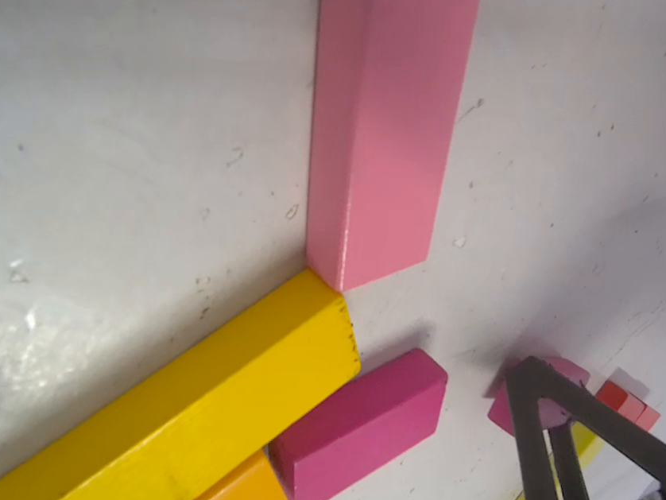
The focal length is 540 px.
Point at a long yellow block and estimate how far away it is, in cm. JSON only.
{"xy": [102, 486], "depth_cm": 11.2}
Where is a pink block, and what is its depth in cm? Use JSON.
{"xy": [394, 23], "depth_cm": 9.5}
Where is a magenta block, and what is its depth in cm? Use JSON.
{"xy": [500, 401], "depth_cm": 24.0}
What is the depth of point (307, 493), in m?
0.159
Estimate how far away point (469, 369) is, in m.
0.210
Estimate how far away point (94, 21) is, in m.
0.082
